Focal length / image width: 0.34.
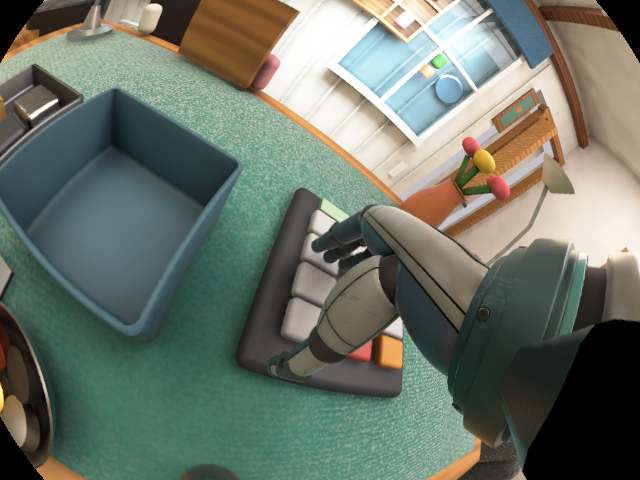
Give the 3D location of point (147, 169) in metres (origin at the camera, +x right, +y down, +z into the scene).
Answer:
(-0.182, -0.075, 0.175)

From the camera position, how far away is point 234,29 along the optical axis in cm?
25.5

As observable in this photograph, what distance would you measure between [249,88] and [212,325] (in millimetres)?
477

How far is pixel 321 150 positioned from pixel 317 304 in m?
0.33

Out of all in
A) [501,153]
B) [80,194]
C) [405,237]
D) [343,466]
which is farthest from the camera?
[501,153]

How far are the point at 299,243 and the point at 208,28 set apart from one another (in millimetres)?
461

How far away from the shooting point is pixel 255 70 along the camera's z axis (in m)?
0.32

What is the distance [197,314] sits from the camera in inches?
6.18

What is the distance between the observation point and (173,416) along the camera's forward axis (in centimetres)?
10.1

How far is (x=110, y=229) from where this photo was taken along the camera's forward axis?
131 mm

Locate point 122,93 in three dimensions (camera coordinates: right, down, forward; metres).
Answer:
(-0.181, -0.134, 0.110)

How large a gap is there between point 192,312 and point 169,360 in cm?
4.6

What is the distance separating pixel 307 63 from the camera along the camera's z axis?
56.29 inches

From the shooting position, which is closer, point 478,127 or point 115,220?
point 115,220

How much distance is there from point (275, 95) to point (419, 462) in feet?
7.56

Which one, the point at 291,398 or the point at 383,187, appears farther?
the point at 383,187

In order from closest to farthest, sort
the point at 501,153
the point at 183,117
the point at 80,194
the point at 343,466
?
1. the point at 80,194
2. the point at 343,466
3. the point at 183,117
4. the point at 501,153

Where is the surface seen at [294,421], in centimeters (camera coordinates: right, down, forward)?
(-2.4, 16.8, 15.4)

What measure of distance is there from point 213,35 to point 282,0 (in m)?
1.65

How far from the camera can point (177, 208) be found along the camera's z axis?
7.30 inches

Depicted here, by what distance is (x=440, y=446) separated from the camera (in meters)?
0.23

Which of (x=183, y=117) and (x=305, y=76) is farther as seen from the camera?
(x=305, y=76)

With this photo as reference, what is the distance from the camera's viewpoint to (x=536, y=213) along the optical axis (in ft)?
1.16
